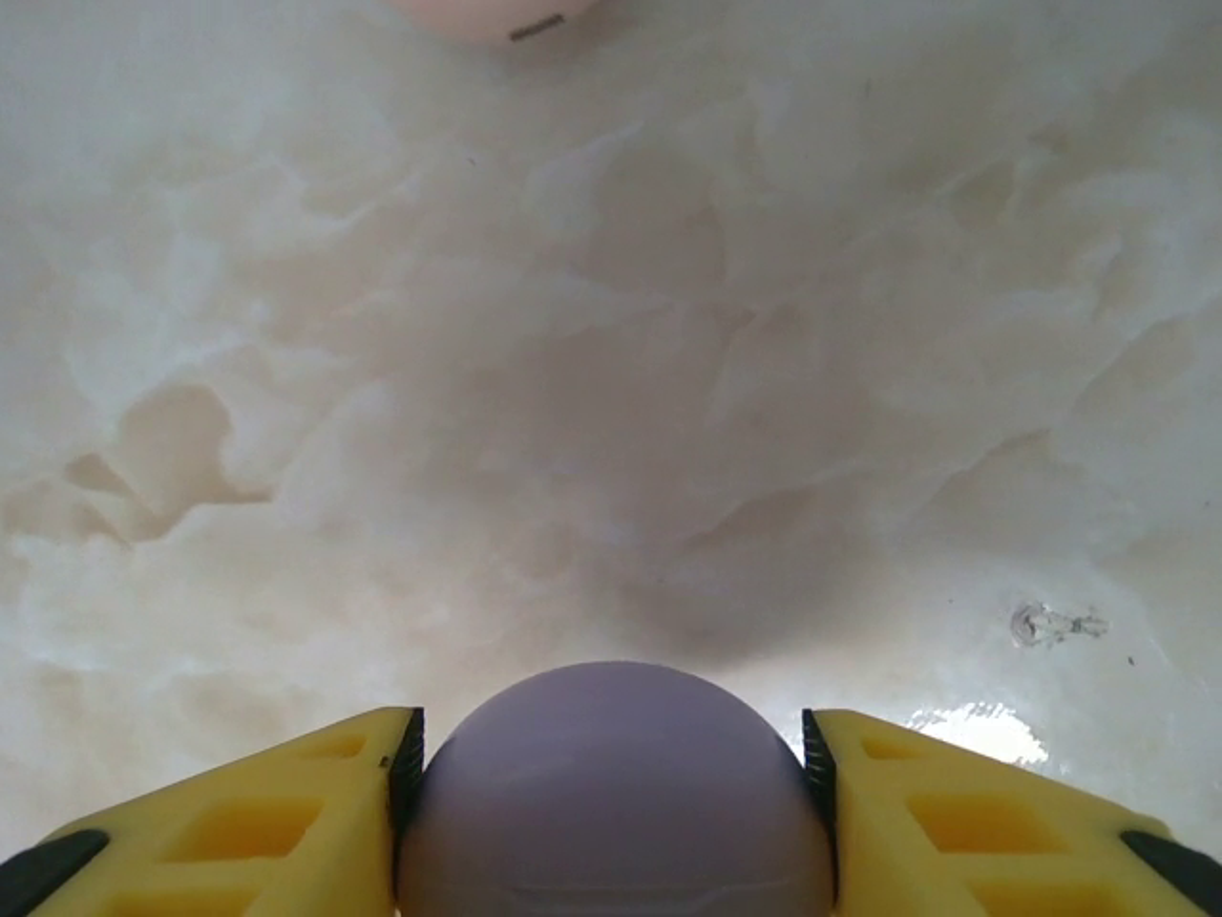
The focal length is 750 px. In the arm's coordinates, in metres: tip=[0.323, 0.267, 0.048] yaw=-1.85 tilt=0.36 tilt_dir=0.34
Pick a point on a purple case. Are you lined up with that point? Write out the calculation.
Purple case: pixel (615, 843)
Spot straight below the gripper: (616, 750)
Error right in the image ≈ 0.003 m
Error up in the image ≈ 0.000 m
Image right, in the arm's axes = (cos(yaw), sin(yaw)) = (cos(-1.85), sin(-1.85)) = (-0.276, -0.961)
Image up, in the arm's axes = (-sin(yaw), cos(yaw)) = (0.961, -0.276)
Move = error right × image right + error up × image up = 0.003 × (-0.276, -0.961) + 0.000 × (0.961, -0.276) = (-0.001, -0.003) m
Target = tip + move = (0.323, 0.267) + (-0.001, -0.003) = (0.322, 0.264) m
Length of the move = √((-0.001)² + (-0.003)²) = 0.003 m
Lined up (within 0.02 m)? 0.003 < 0.02, so yes
